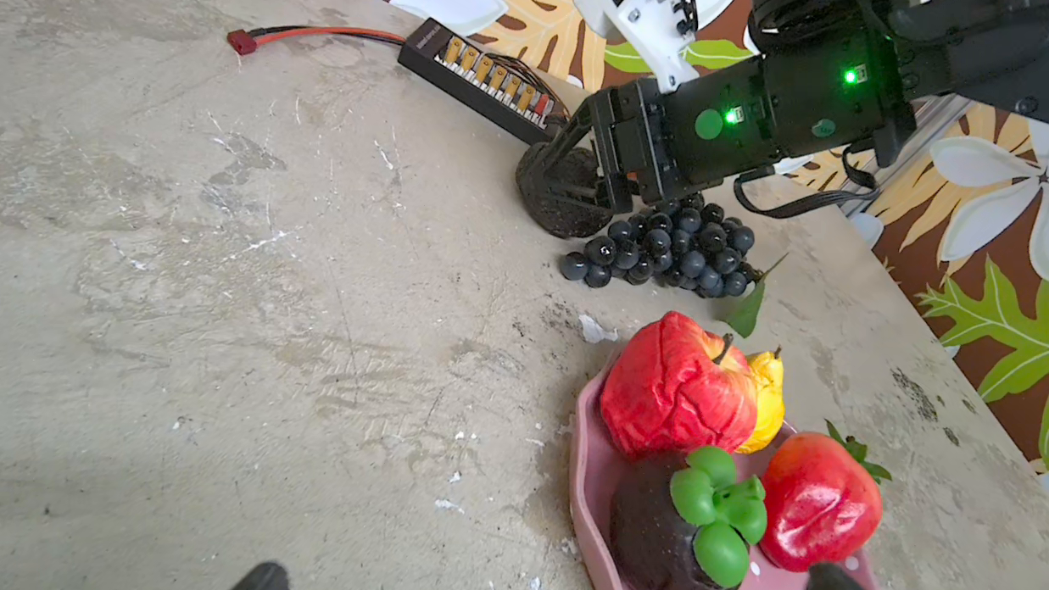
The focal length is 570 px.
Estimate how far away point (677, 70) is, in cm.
33.6
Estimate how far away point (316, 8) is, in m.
0.442
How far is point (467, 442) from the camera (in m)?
0.270
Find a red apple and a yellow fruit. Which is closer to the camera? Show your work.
Red apple: at (677, 396), depth ~ 26.5 cm
Yellow fruit: at (767, 364), depth ~ 31.5 cm
Comparison: 26.5 < 31.5
Closer: red apple
